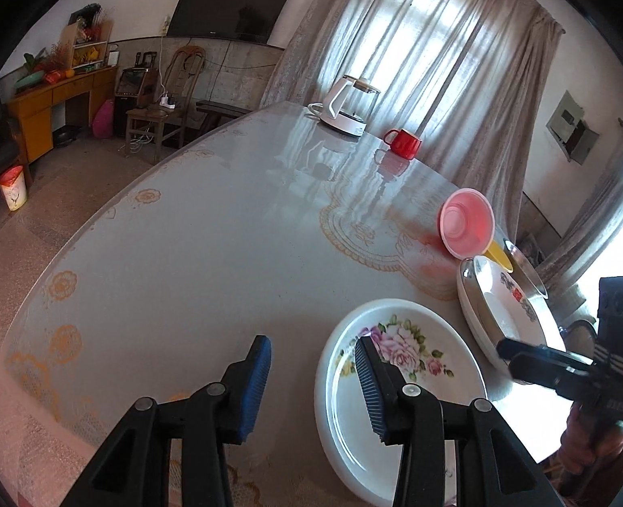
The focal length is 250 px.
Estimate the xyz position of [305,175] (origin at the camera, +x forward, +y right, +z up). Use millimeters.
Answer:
(342, -8, 111)

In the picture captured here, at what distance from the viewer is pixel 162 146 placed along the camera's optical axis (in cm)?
174.6

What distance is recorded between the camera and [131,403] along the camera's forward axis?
0.290 ft

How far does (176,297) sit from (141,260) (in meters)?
0.044

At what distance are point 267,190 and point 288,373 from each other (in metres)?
0.202

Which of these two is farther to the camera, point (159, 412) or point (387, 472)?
point (387, 472)

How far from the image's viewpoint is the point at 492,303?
0.278m

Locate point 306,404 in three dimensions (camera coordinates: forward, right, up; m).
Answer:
(0.129, -0.003, -0.090)

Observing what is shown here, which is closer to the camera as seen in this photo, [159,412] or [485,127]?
[159,412]

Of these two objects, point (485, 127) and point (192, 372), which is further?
point (485, 127)

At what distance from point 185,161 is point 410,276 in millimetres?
302

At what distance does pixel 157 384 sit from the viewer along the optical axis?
104 mm

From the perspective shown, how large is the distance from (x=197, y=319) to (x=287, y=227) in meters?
0.129

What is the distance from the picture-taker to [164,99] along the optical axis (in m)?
1.498

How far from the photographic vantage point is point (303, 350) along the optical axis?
155 mm

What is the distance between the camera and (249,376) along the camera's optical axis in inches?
3.19

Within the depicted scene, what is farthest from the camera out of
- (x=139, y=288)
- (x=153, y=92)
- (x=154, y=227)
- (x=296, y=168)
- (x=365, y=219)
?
(x=153, y=92)

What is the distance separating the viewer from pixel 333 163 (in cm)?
42.3

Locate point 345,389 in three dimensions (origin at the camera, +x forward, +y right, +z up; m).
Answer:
(0.137, 0.021, -0.085)

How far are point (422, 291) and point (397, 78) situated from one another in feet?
6.025

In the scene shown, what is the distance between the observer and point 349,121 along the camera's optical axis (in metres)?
0.605

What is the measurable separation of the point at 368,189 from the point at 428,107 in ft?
5.582

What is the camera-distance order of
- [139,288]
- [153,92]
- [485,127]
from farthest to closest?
[153,92]
[485,127]
[139,288]
